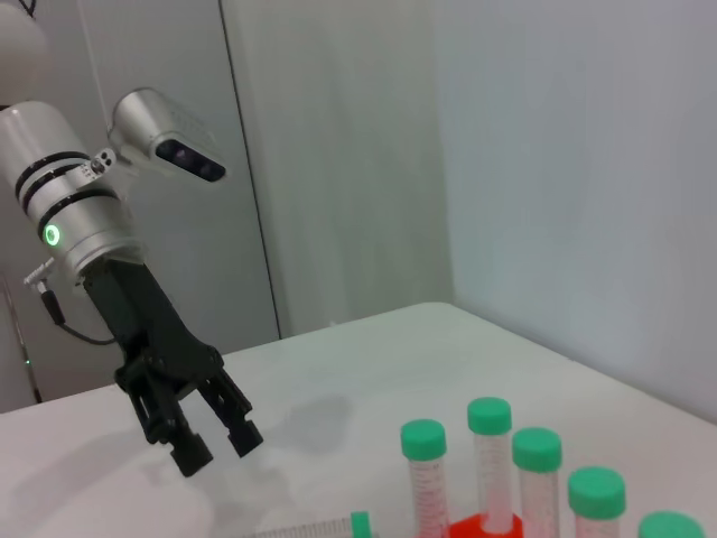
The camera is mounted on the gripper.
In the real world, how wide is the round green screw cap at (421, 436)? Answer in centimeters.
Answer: 2.0 cm.
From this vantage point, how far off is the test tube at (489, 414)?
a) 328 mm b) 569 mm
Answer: a)
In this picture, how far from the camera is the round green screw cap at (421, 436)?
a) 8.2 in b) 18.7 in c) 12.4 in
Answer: c)
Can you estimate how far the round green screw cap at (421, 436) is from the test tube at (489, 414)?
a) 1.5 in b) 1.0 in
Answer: a)
